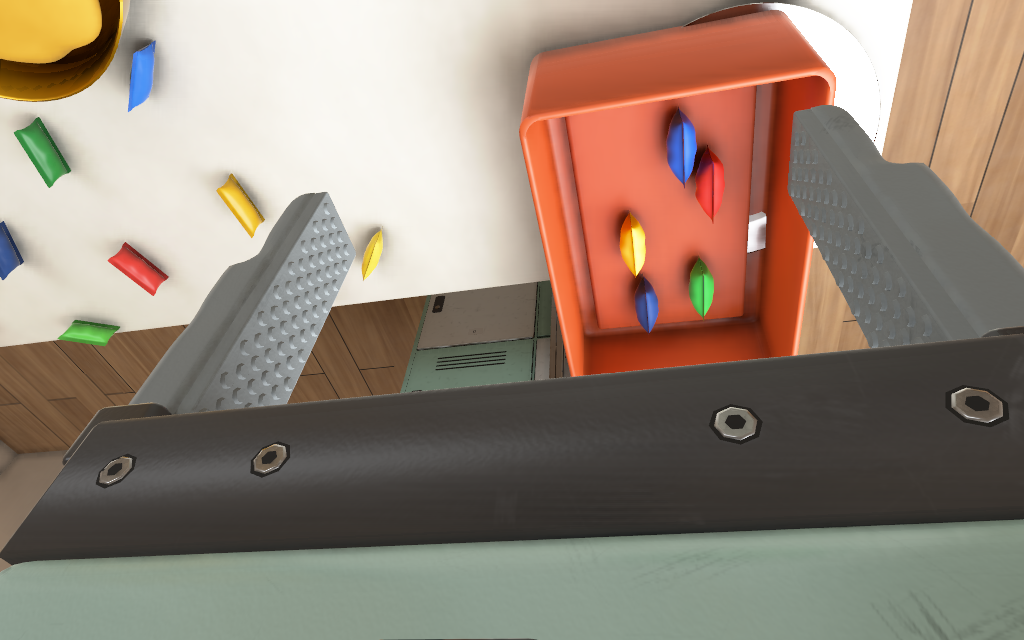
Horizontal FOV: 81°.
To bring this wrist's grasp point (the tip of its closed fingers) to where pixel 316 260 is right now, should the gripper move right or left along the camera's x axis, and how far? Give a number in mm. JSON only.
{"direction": "left", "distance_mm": 55}

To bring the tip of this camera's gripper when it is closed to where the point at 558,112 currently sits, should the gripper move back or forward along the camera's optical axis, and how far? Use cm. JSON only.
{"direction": "forward", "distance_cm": 36.8}

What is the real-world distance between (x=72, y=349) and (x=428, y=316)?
1560mm

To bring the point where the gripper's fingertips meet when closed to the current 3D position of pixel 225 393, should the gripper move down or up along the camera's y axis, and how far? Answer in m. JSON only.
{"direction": "down", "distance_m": 0.045}

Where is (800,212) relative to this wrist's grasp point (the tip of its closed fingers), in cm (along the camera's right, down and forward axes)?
(5.4, 0.8, -1.6)

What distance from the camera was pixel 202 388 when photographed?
0.338 ft

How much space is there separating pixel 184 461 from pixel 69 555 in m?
0.01

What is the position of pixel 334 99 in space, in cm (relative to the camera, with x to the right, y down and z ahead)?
(-20.3, -25.2, 69.1)

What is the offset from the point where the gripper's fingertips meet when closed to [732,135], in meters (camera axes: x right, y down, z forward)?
(0.230, -0.168, 0.507)

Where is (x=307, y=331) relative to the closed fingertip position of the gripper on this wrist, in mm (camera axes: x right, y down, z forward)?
(-55, 35, -14)

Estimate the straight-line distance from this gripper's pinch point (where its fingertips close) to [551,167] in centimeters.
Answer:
56.6

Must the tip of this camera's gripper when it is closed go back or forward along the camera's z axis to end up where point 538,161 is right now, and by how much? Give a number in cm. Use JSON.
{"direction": "forward", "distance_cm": 44.3}

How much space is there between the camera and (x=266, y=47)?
25.87 inches

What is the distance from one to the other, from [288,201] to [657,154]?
1.533 feet

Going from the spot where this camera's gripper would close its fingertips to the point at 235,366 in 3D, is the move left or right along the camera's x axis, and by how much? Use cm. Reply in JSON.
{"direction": "left", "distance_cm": 6.0}

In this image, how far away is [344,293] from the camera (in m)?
0.88

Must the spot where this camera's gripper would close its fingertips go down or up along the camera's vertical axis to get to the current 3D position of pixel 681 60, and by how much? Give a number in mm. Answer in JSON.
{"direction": "up", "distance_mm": 200}

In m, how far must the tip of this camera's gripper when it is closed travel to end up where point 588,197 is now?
0.59

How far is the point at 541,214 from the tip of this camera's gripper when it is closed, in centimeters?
44.5

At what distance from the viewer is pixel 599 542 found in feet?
0.17
